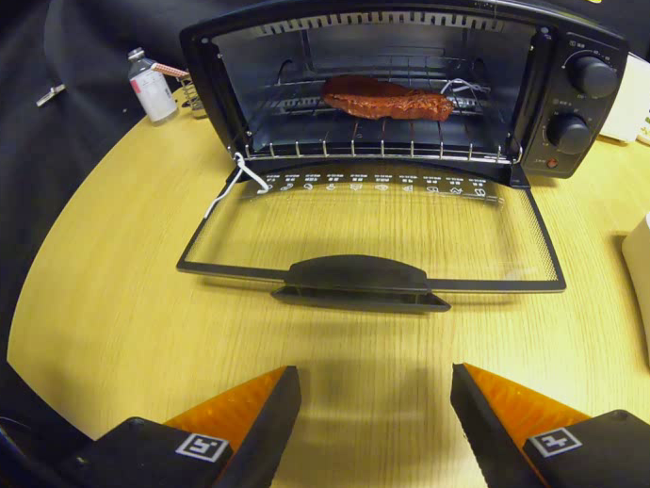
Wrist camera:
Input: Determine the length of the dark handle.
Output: At its longest, the dark handle measures roughly 90mm.
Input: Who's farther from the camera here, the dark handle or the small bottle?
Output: Given the dark handle and the small bottle, the farther one from the lens is the small bottle.
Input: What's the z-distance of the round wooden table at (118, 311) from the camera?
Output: The round wooden table is at a depth of 216mm.
